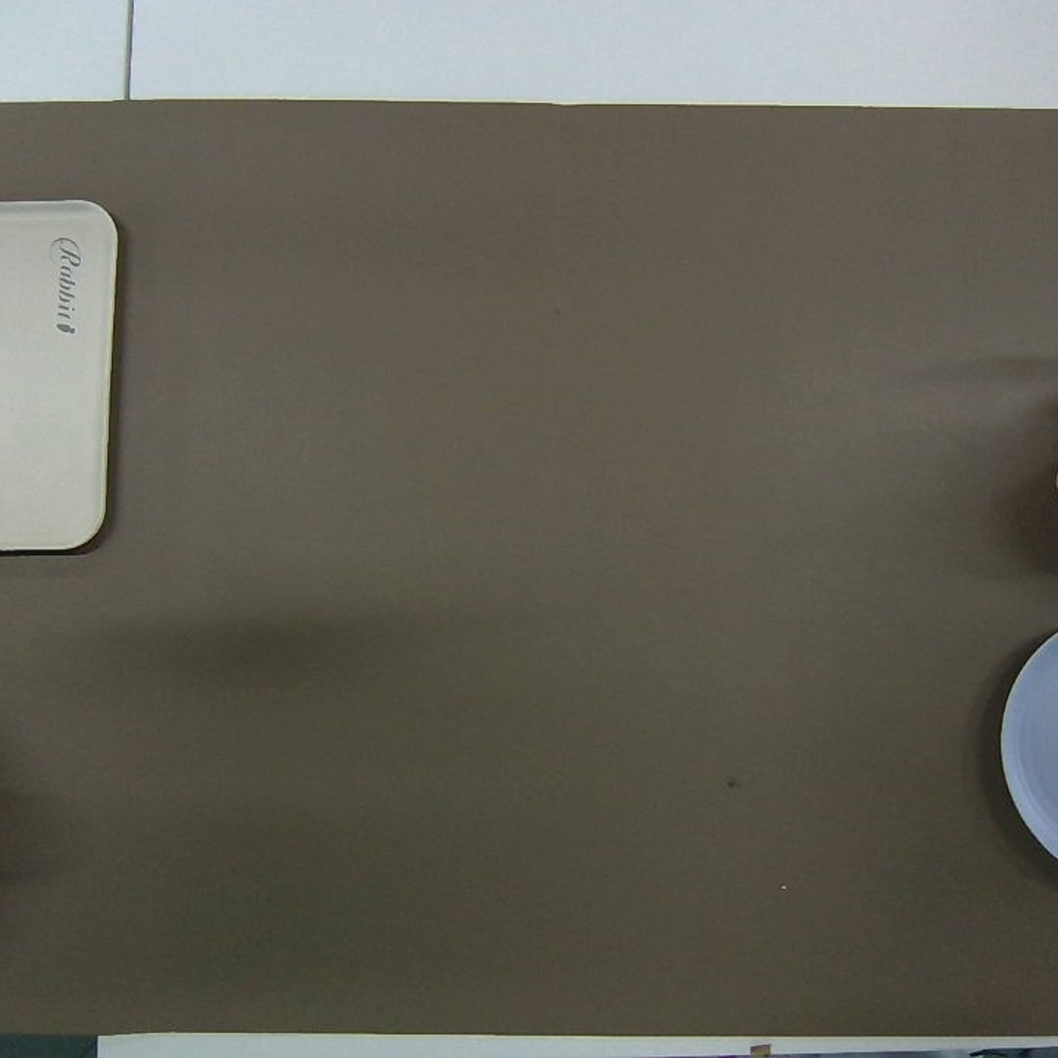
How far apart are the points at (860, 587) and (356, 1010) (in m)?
0.541
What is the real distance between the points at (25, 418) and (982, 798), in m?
0.868
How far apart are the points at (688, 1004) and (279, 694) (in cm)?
41.9
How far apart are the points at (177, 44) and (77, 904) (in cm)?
74.9
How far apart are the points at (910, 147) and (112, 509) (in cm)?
76.1
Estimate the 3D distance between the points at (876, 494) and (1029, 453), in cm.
13.9
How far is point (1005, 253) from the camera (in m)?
0.886
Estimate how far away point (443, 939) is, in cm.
81.8
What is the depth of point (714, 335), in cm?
88.0
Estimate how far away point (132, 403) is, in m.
0.869
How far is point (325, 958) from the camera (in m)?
0.819
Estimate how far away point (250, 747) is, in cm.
84.1
